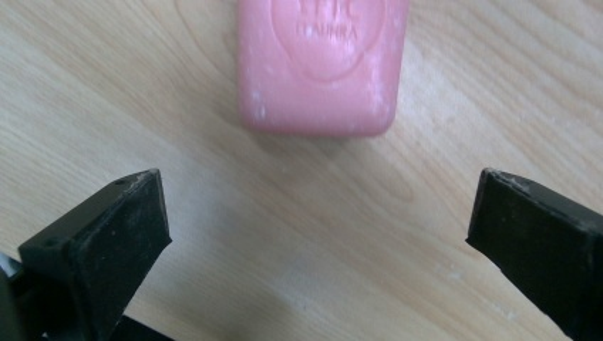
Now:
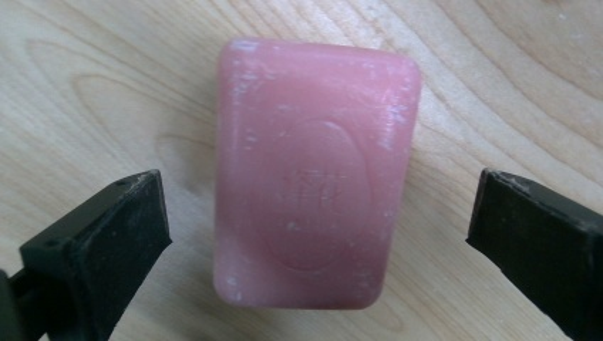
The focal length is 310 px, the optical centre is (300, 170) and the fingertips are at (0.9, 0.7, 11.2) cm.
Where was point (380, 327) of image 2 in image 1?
[390, 195]
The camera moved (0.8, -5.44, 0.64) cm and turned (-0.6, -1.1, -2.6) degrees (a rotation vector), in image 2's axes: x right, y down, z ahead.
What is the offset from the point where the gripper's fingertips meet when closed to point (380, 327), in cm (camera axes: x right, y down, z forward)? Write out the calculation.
In image 1: (390, 195)
Lens distortion: small
Corrected for the turn = (390, 195) rotated by (0.6, 1.1, 2.6) degrees = (395, 196)
Shift in y = 196 − 327 = -131 px
Pixels from centre = 196 − 170 = 26 px
Depth = (focal length × move down − pixels from centre × move ahead) / shift = (310 × (-5.44) − 26 × 0.64) / (-131) = (-1686.4 − 16.64) / (-131) = -1703.04 / (-131) = 13.0 cm
Right of the camera = (x − centre x) × depth / focal length = (380 − 300) × 13.0 / 310 = 3.4 cm
Down from the camera = (y − centre y) × depth / focal length = (327 − 170) × 13.0 / 310 = 6.6 cm
From the fingertips = (right, down, depth) − fingertips = (3.4, 6.6, 13.0) − (0.9, 0.7, 11.2) = (2.5, 5.9, 1.8) cm
Between the fingers? no
